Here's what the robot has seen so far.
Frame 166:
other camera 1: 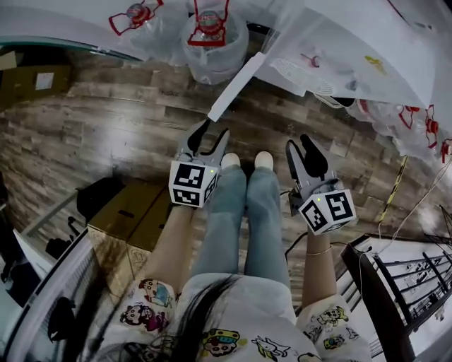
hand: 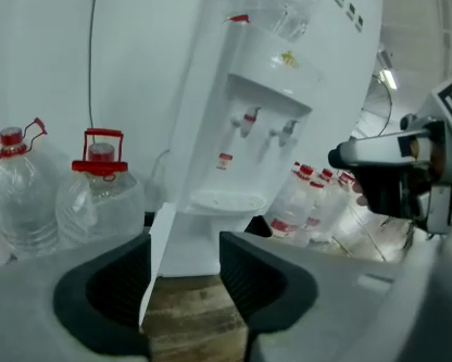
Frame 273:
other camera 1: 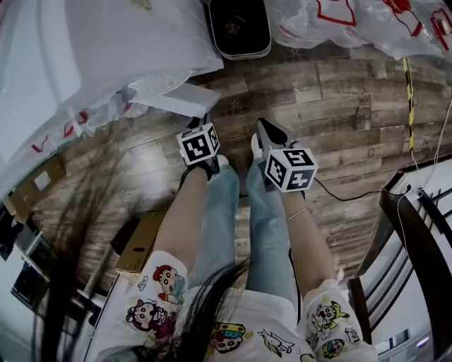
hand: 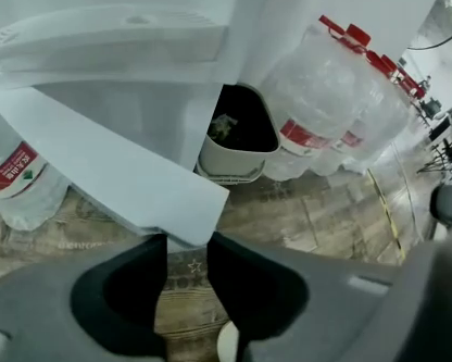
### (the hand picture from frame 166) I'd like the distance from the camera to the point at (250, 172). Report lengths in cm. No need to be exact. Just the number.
45

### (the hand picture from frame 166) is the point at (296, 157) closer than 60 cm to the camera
Yes.

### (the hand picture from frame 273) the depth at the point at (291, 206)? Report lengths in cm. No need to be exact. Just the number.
61

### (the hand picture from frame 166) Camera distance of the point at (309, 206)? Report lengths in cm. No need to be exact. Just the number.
80

